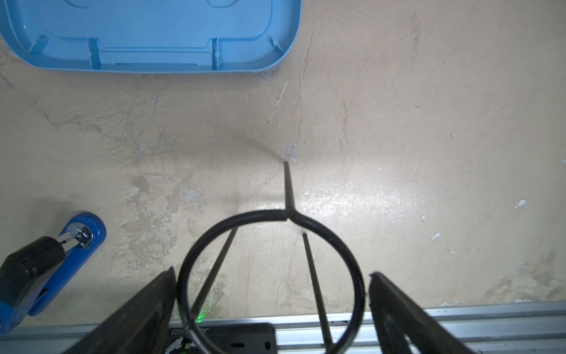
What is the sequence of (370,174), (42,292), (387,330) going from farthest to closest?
1. (42,292)
2. (370,174)
3. (387,330)

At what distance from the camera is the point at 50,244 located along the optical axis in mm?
172

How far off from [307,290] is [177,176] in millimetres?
181

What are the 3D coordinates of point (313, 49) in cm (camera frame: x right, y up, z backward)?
(3.6, 9.7, -16.9)

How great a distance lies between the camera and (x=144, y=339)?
0.08 metres

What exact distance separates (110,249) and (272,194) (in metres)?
0.19

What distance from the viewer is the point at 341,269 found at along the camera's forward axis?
21.3 cm

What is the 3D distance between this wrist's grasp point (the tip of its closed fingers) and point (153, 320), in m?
0.05

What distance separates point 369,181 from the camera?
0.19 m

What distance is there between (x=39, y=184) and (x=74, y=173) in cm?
4.3

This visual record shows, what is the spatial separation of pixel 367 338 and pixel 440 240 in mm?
134

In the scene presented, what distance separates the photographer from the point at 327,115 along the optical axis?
180mm

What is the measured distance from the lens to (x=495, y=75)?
0.17 m

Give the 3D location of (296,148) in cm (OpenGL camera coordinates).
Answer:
(2.3, 2.0, -18.8)

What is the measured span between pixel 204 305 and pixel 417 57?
31.7 centimetres

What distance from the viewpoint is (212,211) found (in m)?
0.20

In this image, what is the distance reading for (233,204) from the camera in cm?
20.2

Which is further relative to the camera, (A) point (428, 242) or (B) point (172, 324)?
(B) point (172, 324)

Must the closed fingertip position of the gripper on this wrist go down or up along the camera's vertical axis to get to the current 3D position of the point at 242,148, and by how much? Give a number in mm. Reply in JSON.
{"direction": "up", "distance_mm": 71}

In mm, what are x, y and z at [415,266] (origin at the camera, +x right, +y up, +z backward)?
(152, -94, -209)

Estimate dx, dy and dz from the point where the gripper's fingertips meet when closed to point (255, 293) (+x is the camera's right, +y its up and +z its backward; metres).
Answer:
(-0.017, -0.079, -0.130)

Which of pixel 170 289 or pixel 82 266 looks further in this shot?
pixel 82 266

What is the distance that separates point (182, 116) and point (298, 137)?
110 millimetres

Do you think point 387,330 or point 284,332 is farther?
point 284,332

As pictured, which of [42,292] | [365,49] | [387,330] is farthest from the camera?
[42,292]

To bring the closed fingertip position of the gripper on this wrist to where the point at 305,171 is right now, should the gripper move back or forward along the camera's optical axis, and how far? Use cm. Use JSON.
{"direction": "forward", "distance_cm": 9.8}

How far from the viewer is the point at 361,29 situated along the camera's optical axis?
165 millimetres
